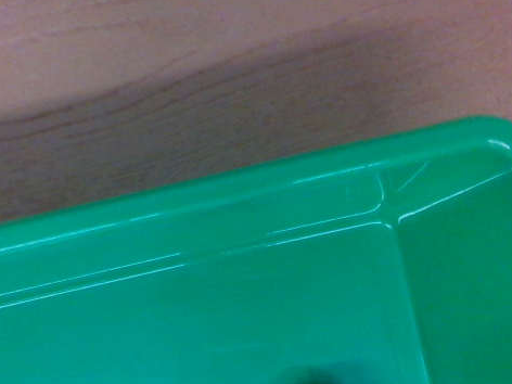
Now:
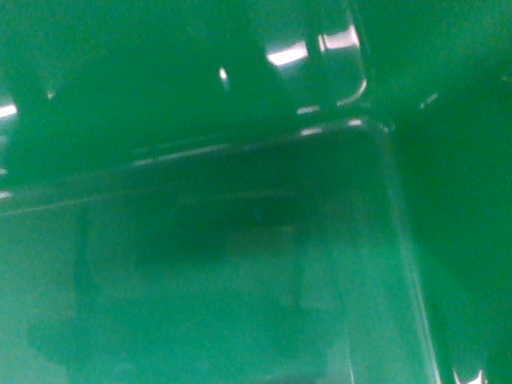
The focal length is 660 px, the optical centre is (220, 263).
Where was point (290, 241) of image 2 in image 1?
[340, 287]
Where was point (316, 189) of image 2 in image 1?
[354, 258]
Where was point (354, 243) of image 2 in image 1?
[376, 288]
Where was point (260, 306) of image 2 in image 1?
[324, 322]
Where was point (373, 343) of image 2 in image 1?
[388, 343]
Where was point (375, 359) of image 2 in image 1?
[389, 352]
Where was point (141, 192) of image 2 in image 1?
[259, 261]
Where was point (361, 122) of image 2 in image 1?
[379, 222]
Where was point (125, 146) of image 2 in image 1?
[250, 237]
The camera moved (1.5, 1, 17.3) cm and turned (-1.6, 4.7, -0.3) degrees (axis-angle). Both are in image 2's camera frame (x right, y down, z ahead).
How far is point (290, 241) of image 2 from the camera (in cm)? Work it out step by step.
Same point in image 1: (340, 287)
Lens distortion: small
With the camera's turn undone = (340, 287) rotated by (1.6, -4.7, 0.3) degrees = (285, 269)
Disparity in y = 269 - 241 = 28 px
Pixels from centre = 269 - 263 = 6 px
Depth = (focal length * move down - pixels from centre * move ahead) / disparity = (660 * 1 - 6 * 17.3) / 28 = (660 - 103.8) / 28 = 556.2 / 28 = 19.9 cm
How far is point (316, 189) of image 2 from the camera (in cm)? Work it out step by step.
Same point in image 1: (354, 258)
Lens distortion: small
With the camera's turn undone = (354, 258) rotated by (1.6, -4.7, 0.3) degrees = (299, 240)
Disparity in y = 240 - 189 = 51 px
Pixels from centre = 240 - 263 = -23 px
Depth = (focal length * move down - pixels from centre * move ahead) / disparity = (660 * 1 - (-23) * 17.3) / 51 = (660 - (-397.9)) / 51 = 1057.9 / 51 = 20.7 cm
